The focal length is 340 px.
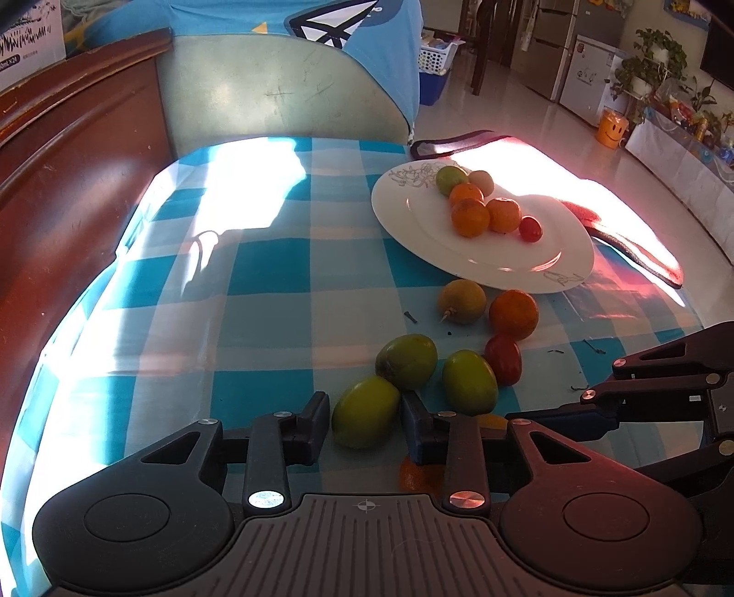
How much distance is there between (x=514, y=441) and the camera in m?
0.08

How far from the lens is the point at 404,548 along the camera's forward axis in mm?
48

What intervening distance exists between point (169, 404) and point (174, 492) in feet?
0.42

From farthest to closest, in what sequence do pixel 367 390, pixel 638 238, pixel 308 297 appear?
pixel 638 238
pixel 308 297
pixel 367 390

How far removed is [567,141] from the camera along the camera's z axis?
1573mm

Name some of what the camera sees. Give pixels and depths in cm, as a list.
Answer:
- red tomato (504, 358): 17.7 cm
- green fruit (364, 411): 14.1 cm
- cherry tomato (531, 229): 25.7 cm
- brown fruit (461, 301): 19.8 cm
- red-edged cloth (633, 239): 27.9 cm
- white plate (413, 216): 27.1 cm

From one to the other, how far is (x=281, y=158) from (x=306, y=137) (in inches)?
2.34

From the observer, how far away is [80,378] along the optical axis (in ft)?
0.54

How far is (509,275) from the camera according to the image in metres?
0.23

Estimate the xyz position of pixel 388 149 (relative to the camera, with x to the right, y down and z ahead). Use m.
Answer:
(0.024, -0.202, 0.379)

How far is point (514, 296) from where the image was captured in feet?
0.64

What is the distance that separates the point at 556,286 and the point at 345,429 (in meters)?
0.18

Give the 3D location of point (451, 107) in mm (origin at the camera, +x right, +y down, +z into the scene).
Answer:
(456, -1146, 1583)

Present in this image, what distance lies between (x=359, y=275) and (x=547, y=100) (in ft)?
10.50

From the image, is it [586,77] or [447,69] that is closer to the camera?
[447,69]

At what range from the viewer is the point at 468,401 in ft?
0.52

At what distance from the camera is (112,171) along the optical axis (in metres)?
0.23

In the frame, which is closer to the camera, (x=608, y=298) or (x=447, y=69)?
(x=608, y=298)
